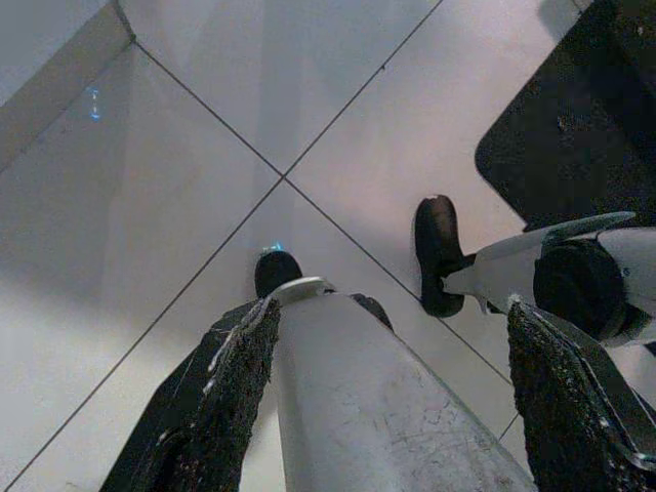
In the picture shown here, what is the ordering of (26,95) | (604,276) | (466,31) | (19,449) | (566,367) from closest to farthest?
1. (566,367)
2. (604,276)
3. (26,95)
4. (19,449)
5. (466,31)

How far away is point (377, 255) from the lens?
26.40 inches

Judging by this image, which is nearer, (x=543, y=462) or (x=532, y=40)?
(x=543, y=462)

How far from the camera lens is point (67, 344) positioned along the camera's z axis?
57.2cm

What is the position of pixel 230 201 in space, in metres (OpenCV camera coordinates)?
(-0.149, -0.064, 0.612)

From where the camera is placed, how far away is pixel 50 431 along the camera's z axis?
57.4 cm

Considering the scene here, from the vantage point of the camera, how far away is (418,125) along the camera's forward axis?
671 millimetres

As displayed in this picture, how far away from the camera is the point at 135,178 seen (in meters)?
0.582

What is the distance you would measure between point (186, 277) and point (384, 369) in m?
0.512

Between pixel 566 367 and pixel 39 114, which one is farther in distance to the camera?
pixel 39 114

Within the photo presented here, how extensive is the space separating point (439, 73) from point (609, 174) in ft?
1.218

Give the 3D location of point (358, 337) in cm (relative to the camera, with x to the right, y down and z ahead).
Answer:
(1.1, 3.9, 17.5)

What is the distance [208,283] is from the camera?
2.009 ft

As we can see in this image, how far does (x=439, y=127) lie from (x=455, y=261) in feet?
0.720

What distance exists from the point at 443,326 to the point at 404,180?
253mm

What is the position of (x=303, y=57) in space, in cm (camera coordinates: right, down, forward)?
(-4.2, -27.9, 62.4)

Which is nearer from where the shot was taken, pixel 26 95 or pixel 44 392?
pixel 26 95

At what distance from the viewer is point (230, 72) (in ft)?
1.977

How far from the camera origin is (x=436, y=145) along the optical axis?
680mm

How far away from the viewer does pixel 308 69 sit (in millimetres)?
627

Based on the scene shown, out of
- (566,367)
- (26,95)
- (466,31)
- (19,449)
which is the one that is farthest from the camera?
(466,31)

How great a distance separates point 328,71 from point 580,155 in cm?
46.9

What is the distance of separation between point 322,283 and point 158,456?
10.63 inches
